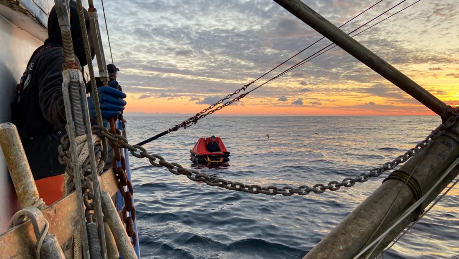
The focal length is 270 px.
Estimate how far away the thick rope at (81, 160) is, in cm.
166.5
